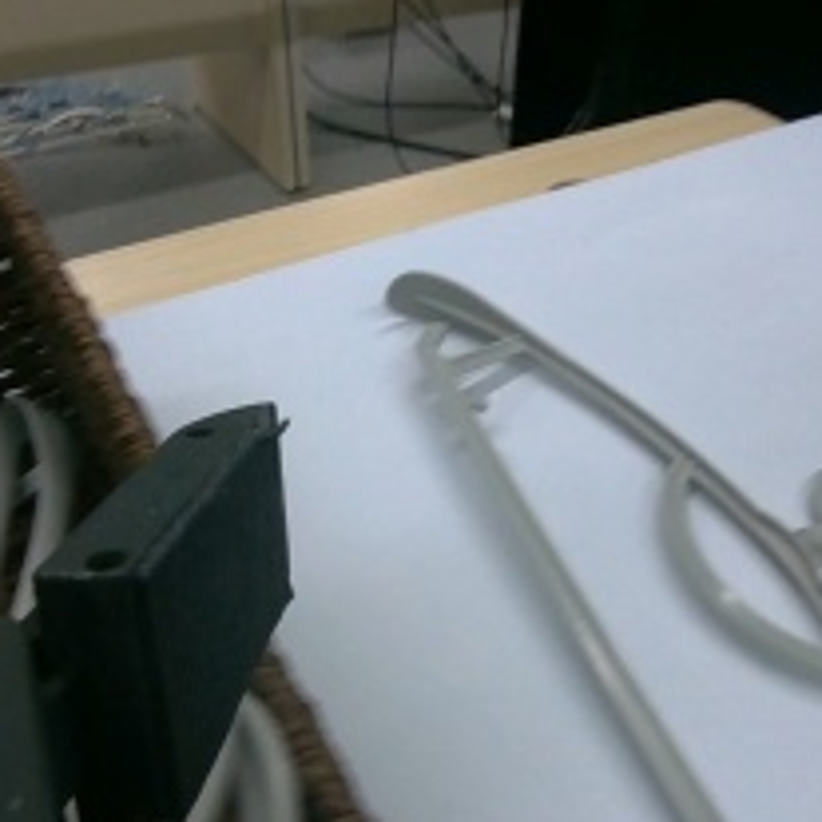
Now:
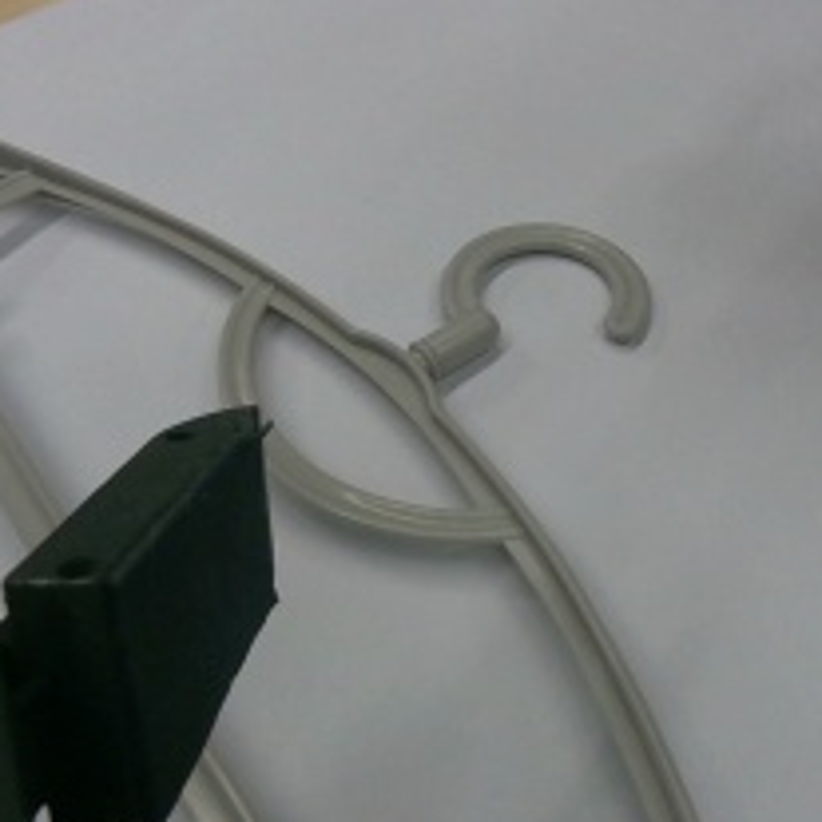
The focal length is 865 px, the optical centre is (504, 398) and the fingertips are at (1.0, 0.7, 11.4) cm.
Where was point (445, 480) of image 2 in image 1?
[821, 632]
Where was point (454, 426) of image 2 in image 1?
out of view
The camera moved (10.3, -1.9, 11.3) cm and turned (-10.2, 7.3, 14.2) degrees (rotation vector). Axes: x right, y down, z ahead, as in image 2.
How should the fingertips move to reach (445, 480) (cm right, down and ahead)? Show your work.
In image 1: (821, 632)
Lens distortion: small
Corrected for the turn = (821, 632) rotated by (10.2, -7.3, -14.2) degrees = (722, 403)
Disparity in x = 722 - 445 = 277 px
Pixels from centre = 722 - 504 = 218 px
Depth = (focal length * move right - pixels from centre * move ahead) / disparity = (865 * 10.3 - 218 * 11.3) / 277 = (8909.5 - 2463.4) / 277 = 6446.1 / 277 = 23.3 cm
Right of the camera = (x - centre x) * depth / focal length = (445 - 504) * 23.3 / 865 = -1.6 cm
Down from the camera = (y - centre y) * depth / focal length = (480 - 398) * 23.3 / 865 = 2.2 cm
Offset = (right, down, depth) - fingertips = (-1.6, 2.2, 23.3) - (1.0, 0.7, 11.4) = (-2.6, 1.5, 11.9) cm
Would the fingertips close on that exact spot? no
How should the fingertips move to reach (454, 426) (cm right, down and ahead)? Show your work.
In image 1: out of view, so can't triangulate
Estimated depth: about 23.2 cm
Right of the camera = (x - centre x) * depth / focal length = (454 - 504) * 23.2 / 865 = -1.3 cm
Down from the camera = (y - centre y) * depth / focal length = (426 - 398) * 23.2 / 865 = 0.8 cm
Offset = (right, down, depth) - fingertips = (-1.3, 0.8, 23.2) - (1.0, 0.7, 11.4) = (-2.3, 0.1, 11.8) cm
Would the fingertips close on that exact spot? no
